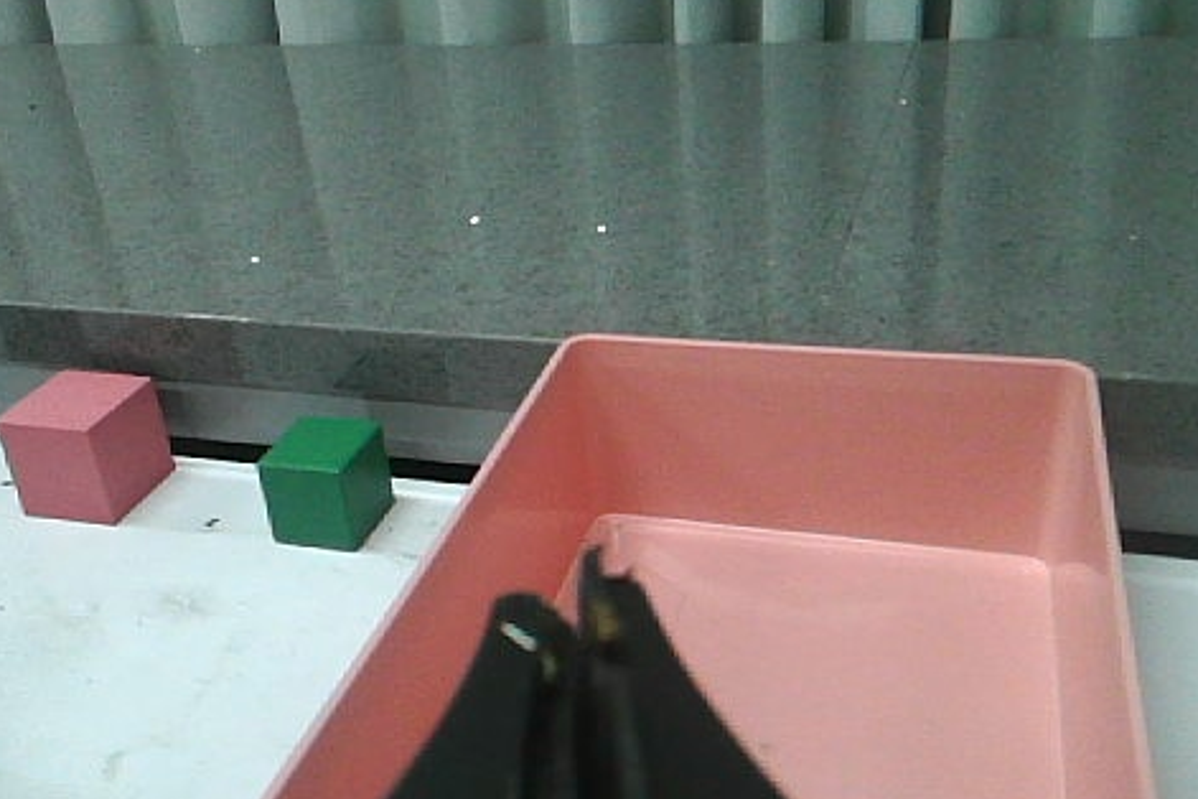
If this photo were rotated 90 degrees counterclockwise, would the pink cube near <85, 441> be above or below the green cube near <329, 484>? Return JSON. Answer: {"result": "below"}
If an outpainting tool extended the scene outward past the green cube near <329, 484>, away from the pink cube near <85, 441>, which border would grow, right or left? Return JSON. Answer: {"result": "right"}
